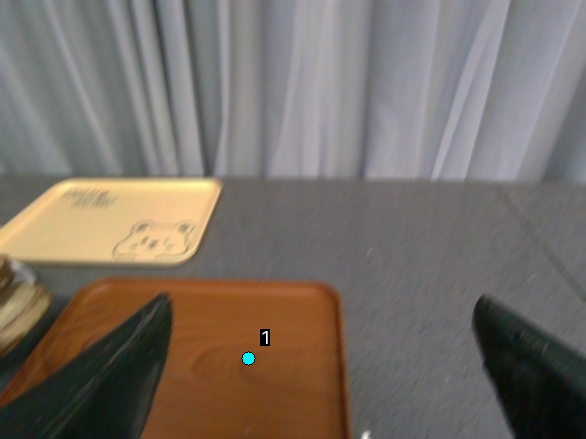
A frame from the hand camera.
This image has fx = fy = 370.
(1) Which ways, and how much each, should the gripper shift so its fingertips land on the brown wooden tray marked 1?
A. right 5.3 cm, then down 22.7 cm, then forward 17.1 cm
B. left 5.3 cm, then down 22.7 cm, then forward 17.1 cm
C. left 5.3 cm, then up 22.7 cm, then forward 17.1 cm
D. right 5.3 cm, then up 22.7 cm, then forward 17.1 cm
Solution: B
